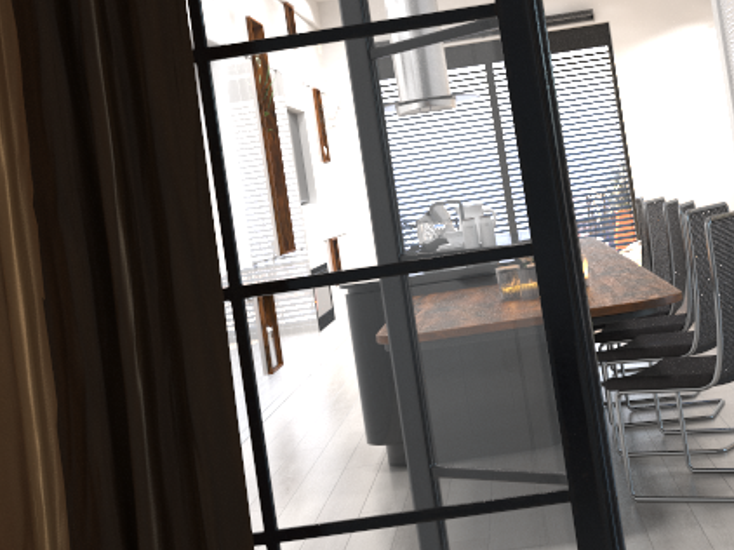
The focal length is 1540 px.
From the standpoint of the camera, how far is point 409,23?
3.25 meters

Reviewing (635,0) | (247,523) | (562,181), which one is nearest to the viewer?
(247,523)

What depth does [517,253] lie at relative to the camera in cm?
326

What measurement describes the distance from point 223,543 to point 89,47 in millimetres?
965

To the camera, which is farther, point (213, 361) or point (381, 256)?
point (381, 256)

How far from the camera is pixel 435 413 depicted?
3.30 metres

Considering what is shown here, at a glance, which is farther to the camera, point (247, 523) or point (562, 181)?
point (562, 181)

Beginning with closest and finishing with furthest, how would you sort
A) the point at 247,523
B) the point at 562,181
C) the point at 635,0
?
the point at 247,523
the point at 562,181
the point at 635,0

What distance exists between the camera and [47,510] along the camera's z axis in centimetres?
300

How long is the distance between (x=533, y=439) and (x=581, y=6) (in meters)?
12.8

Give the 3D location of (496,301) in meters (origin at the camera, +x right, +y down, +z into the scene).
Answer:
(0.27, 0.06, 3.27)

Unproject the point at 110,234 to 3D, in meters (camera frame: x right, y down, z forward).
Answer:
(-0.49, -0.08, 2.95)

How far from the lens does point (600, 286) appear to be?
595 cm

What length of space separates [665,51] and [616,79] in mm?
574

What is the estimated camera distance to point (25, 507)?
10.1 ft

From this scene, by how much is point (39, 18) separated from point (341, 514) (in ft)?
3.97

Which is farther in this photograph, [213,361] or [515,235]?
[515,235]

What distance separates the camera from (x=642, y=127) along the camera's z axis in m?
15.6

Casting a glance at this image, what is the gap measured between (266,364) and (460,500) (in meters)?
0.50

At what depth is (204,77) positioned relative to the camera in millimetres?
3295

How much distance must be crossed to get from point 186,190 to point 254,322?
1.60 feet

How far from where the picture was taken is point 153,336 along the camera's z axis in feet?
9.85

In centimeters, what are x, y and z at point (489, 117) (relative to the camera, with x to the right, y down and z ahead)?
(26, -33, 325)
